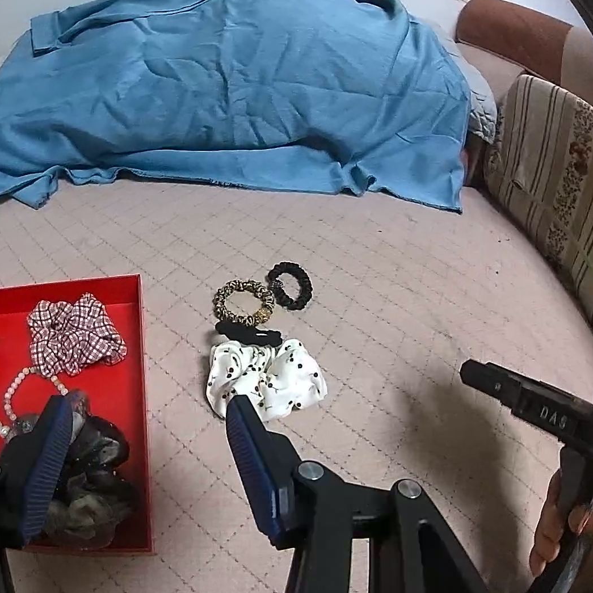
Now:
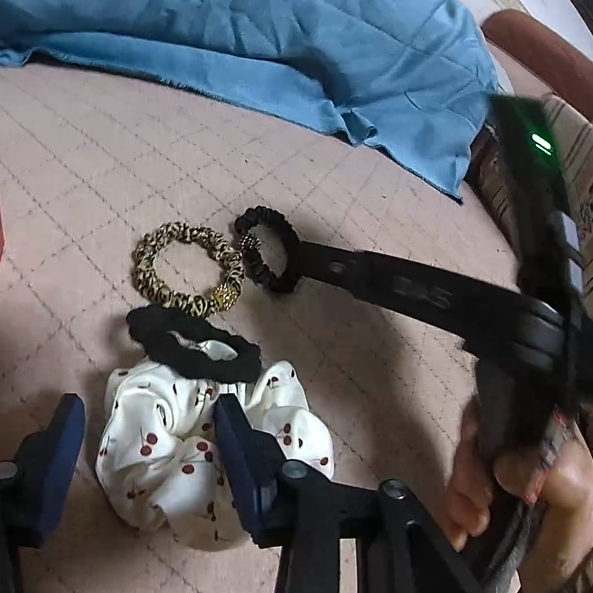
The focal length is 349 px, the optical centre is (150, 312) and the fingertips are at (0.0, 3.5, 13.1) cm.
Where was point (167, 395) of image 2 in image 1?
[237, 353]
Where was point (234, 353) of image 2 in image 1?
[264, 334]
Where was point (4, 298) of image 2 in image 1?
[149, 328]
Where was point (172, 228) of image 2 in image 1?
[232, 284]
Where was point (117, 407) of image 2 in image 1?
[214, 363]
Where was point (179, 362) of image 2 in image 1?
[242, 339]
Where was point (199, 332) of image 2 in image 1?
[251, 330]
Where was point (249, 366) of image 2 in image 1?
[275, 339]
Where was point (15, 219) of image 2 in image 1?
[145, 290]
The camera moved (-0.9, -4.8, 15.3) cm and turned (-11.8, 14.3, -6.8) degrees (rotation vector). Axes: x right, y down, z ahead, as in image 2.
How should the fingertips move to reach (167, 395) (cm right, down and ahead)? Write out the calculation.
In image 1: (237, 353)
Lens distortion: small
Corrected for the turn = (237, 353) rotated by (11.8, -14.3, 6.8) degrees = (147, 285)
Parallax in y = 285 − 395 = -110 px
Pixels from centre = 285 − 312 = -27 px
Depth = (focal length × move down − pixels from centre × move ahead) / parallax = (349 × (-4.8) − (-27) × 15.3) / (-110) = (-1675.2 − (-413.1)) / (-110) = -1262.1 / (-110) = 11.5 cm
Right of the camera = (x − centre x) × depth / focal length = (167 − 150) × 11.5 / 349 = 0.6 cm
Down from the camera = (y − centre y) × depth / focal length = (395 − 312) × 11.5 / 349 = 2.7 cm
Offset = (right, down, depth) − fingertips = (0.6, 2.7, 11.5) − (0.0, 3.5, 13.1) = (0.6, -0.8, -1.6) cm
Would the fingertips close on that exact spot? maybe
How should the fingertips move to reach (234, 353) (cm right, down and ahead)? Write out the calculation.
In image 1: (264, 334)
Lens distortion: small
Corrected for the turn = (264, 334) rotated by (11.8, -14.3, 6.8) degrees = (174, 270)
Parallax in y = 270 − 353 = -83 px
Pixels from centre = 270 − 312 = -42 px
Depth = (focal length × move down − pixels from centre × move ahead) / parallax = (349 × (-4.8) − (-42) × 15.3) / (-83) = (-1675.2 − (-642.6)) / (-83) = -1032.6 / (-83) = 12.4 cm
Right of the camera = (x − centre x) × depth / focal length = (234 − 150) × 12.4 / 349 = 3.0 cm
Down from the camera = (y − centre y) × depth / focal length = (353 − 312) × 12.4 / 349 = 1.5 cm
Offset = (right, down, depth) − fingertips = (3.0, 1.5, 12.4) − (0.0, 3.5, 13.1) = (3.0, -2.0, -0.7) cm
Would the fingertips close on that exact spot? no
